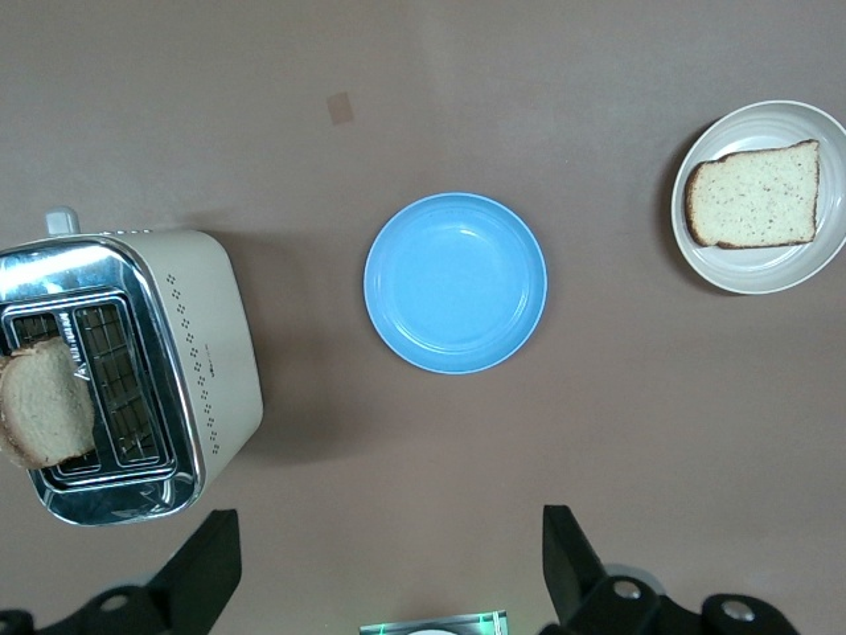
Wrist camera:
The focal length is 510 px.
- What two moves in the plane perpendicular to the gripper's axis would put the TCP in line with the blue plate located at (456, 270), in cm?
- 4.2 cm right, 8.5 cm up.
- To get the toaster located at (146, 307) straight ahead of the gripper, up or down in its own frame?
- Up.
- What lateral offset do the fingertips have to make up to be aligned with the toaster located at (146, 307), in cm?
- 21.5 cm left.
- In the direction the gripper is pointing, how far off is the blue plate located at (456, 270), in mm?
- About 416 mm.
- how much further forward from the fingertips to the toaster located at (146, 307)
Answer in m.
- About 0.248 m.
